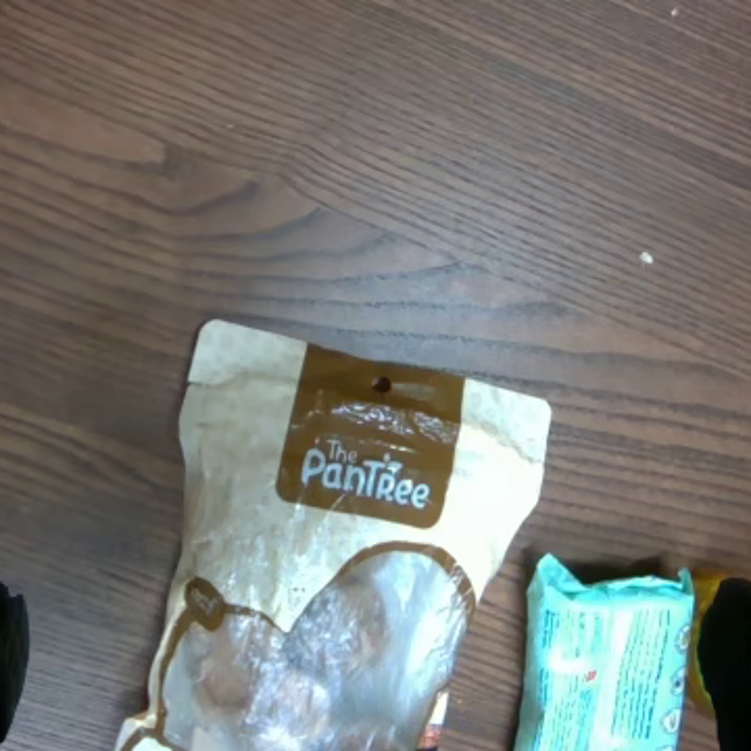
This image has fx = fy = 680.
fingertip-to-packet at <612, 628> displacement (centimeters; count right and up and forward as positive)	11.6, -15.2, 14.2
the Pantree pouch at <366, 462> distance along gripper axis (centimeters)	15.7
fingertip-to-Pantree pouch at <366, 462> lateral offset (centimeters; use signs: + is right)	1.0
